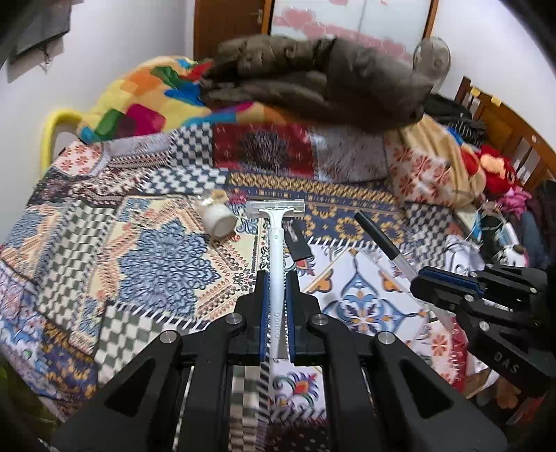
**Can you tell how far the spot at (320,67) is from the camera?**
Roughly 0.317 meters from the viewpoint.

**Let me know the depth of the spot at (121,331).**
Around 0.161 meters.

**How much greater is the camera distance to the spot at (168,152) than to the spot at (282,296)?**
Approximately 0.279 meters.

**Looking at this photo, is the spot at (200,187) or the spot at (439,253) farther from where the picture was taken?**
I'd go with the spot at (439,253).

